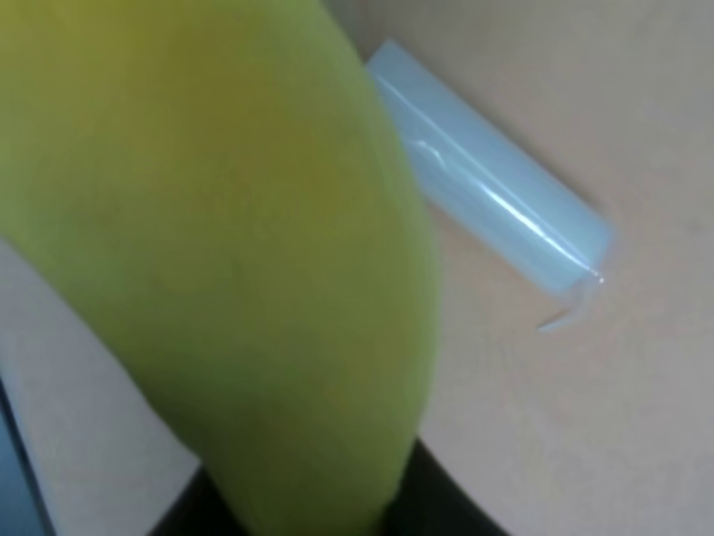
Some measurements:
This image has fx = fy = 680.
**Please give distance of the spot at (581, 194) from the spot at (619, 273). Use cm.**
5.0cm.

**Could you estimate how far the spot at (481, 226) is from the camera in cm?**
36.5cm.

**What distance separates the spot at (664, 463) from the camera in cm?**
39.4cm.

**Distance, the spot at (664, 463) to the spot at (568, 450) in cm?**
5.8cm.

